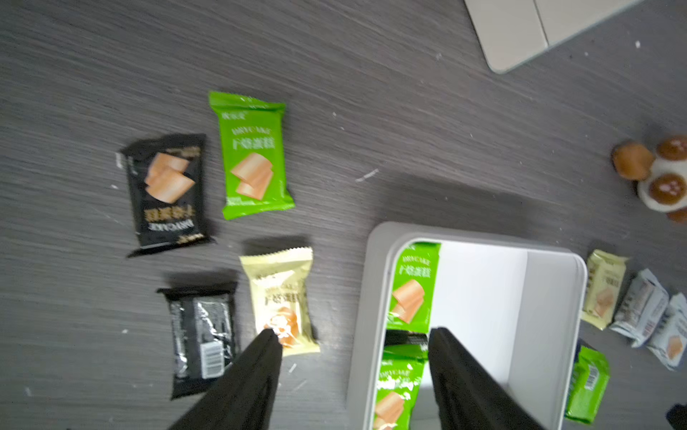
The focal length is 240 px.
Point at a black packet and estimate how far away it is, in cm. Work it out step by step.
Pixel: (165, 160)
Edge pixels: (162, 136), (170, 249)
Size in the image = √((170 - 162)² + (249 - 136)²) = 113 px
Actual size ≈ 7.7 cm
Depth = focal length · actual size / size in the image = 240 · 7.7 / 113 = 16.4 cm
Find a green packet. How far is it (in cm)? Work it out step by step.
Pixel: (249, 117)
Edge pixels: (223, 155), (282, 147)
Size in the image = √((282 - 223)² + (155 - 147)²) = 60 px
Actual size ≈ 4.3 cm
Depth = focal length · actual size / size in the image = 240 · 4.3 / 60 = 17.2 cm
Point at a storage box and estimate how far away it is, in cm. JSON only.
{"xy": [509, 288], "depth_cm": 25.7}
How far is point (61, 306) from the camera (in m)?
0.17
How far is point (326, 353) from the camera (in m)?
0.22
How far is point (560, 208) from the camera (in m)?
0.27
